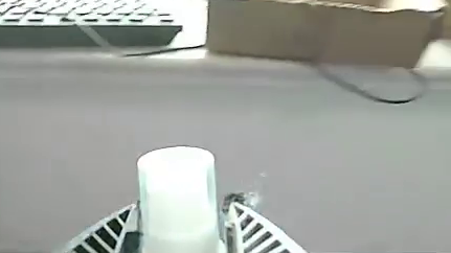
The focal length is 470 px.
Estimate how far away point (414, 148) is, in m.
0.51
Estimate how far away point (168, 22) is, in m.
0.42
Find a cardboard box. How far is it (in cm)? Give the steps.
Position in the image: (320, 16)
Edges: (208, 8), (441, 21)
Size in pixels = √((441 − 208)² + (21 − 8)²) = 233 px
True size ≈ 18.3 cm
Distance from the camera = focal length × true size ÷ size in pixels = 470 × 18.3 ÷ 233 = 36.9 cm
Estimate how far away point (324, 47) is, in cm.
40.6
